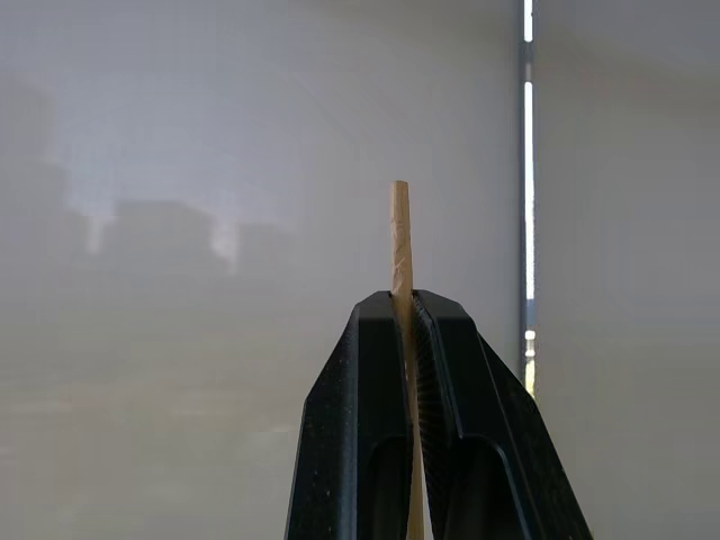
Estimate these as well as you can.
Relative to the camera, the spot at pixel (486, 370) sits at a depth of 7 cm.
Looking at the spot at pixel (333, 412) and the spot at pixel (395, 306), the camera sits closer to the spot at pixel (333, 412).
The spot at pixel (377, 408) has a depth from the camera of 6 cm.
Relative to the camera, the spot at pixel (468, 334) sits at a depth of 7 cm.
From where the picture was taken, the spot at pixel (528, 412) is about 6 cm away.
The spot at pixel (321, 443) appears at a camera distance of 6 cm.
Measured in 3D, the distance from the spot at pixel (528, 412) to the spot at pixel (321, 443) is 3 cm.
